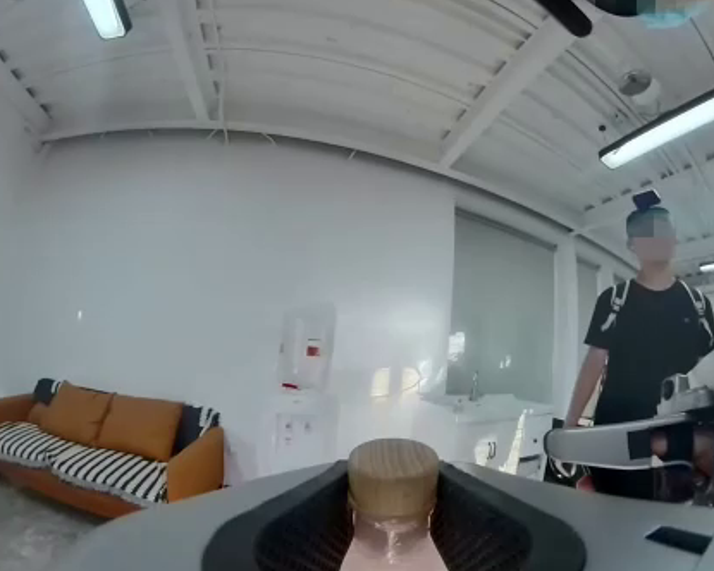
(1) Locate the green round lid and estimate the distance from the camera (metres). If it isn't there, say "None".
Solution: None
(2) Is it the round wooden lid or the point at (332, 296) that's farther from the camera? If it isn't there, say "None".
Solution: the point at (332, 296)
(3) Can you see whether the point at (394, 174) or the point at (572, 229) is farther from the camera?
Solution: the point at (572, 229)
